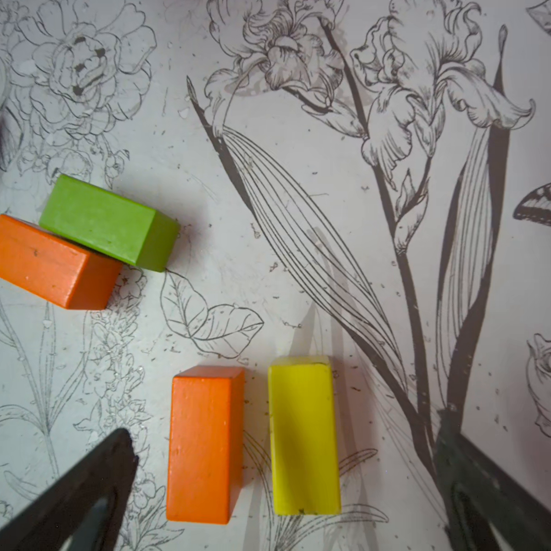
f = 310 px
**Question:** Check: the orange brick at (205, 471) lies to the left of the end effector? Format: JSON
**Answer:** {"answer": true}

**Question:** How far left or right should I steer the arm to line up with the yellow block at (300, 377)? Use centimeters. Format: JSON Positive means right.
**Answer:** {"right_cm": 0.7}

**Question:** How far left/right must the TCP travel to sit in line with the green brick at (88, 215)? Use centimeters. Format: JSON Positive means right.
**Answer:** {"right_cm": -10.3}

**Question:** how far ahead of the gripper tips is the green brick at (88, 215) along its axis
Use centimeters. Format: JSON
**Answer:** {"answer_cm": 9.5}

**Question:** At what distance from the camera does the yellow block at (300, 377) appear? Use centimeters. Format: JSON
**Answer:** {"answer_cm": 14.3}

